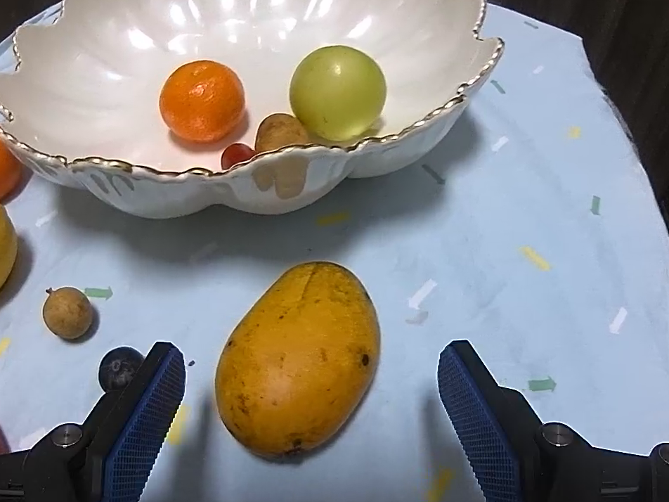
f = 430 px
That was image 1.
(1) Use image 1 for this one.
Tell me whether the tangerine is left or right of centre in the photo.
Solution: Left
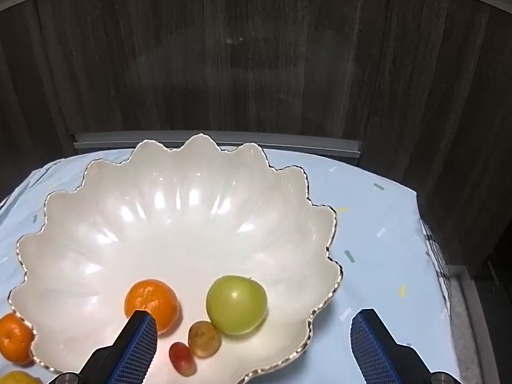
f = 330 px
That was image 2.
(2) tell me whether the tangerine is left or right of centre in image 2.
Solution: Left
